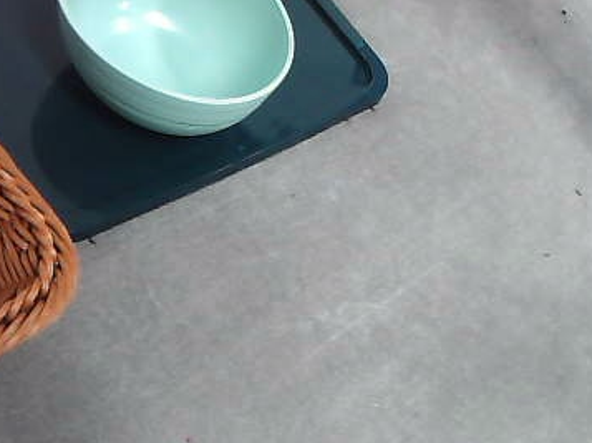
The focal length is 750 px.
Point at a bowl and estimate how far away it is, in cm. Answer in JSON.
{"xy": [176, 27], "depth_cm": 44.0}
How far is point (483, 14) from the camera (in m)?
0.594
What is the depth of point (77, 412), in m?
0.331
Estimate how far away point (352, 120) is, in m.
0.483
